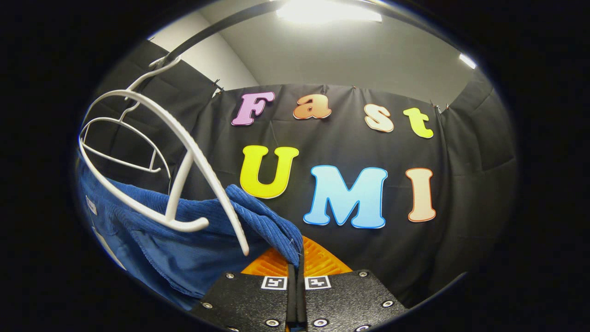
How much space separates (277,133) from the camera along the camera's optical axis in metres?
0.80

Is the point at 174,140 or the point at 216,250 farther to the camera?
the point at 174,140

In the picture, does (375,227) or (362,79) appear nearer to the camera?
(375,227)

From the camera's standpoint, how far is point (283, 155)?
0.74 meters

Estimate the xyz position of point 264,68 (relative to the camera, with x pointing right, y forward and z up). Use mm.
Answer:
(-570, 2005, 2049)

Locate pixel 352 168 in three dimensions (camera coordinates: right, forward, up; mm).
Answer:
(257, 641, 5)

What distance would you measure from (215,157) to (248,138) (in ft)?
0.84

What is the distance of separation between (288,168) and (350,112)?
1.665ft

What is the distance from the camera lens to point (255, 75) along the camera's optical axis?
223.4 cm

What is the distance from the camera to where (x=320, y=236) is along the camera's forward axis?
1.819 ft

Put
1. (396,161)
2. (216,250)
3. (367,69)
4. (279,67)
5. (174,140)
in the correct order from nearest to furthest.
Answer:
1. (216,250)
2. (396,161)
3. (174,140)
4. (367,69)
5. (279,67)

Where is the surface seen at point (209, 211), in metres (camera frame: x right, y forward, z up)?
(-0.084, 0.121, -0.046)

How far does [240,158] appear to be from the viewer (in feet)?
2.60

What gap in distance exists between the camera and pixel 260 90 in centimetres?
92.7

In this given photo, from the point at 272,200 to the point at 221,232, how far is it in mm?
550

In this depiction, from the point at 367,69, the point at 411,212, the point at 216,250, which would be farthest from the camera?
the point at 367,69

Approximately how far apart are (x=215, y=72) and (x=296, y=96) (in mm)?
1848

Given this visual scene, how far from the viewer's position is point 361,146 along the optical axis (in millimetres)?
673

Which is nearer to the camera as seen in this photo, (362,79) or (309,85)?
(309,85)

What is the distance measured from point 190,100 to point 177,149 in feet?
1.54

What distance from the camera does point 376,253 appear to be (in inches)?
18.43

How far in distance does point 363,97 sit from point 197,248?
1071 mm

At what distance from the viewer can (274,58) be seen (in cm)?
174.1
